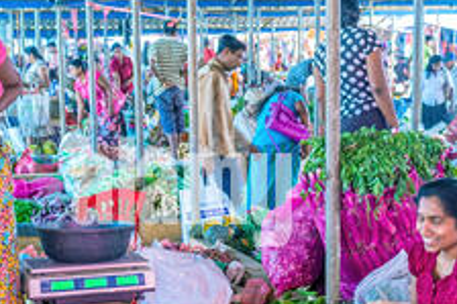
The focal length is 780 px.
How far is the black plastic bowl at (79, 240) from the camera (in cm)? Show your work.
Edge pixels: (39, 241), (131, 240)
Actual size ≈ 31.2 cm
Apparent size = sqrt((131 - 39)^2 + (241 - 240)^2) = 92 px
Depth = focal length * actual size / apparent size = 780 * 31.2 / 92 = 264.5 cm
